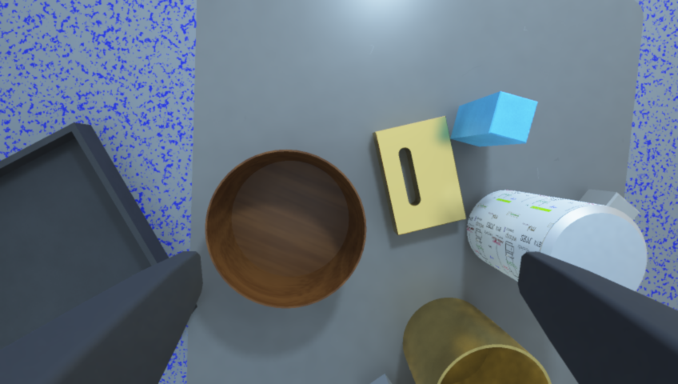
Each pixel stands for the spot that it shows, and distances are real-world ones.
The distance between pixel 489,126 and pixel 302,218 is 159 mm.
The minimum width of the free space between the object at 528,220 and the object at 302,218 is 94 mm.
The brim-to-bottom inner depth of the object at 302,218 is 52 mm.
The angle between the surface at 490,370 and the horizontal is 88°.
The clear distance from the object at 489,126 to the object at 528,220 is 40 mm.
